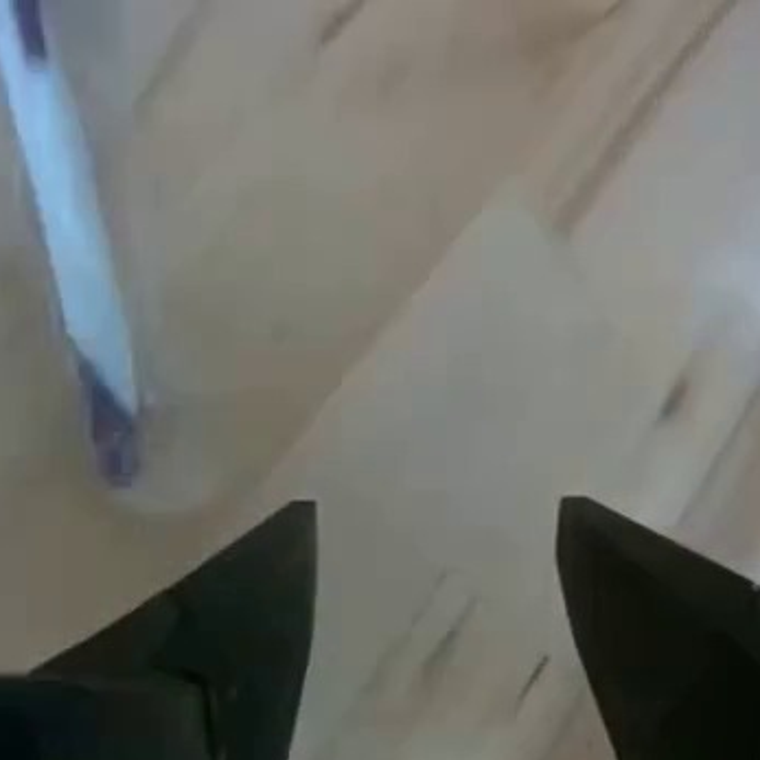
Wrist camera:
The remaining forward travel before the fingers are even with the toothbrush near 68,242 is 0.020 meters.
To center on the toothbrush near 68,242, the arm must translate left.
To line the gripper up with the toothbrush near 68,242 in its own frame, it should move 0.061 meters to the left and 0.040 meters up.
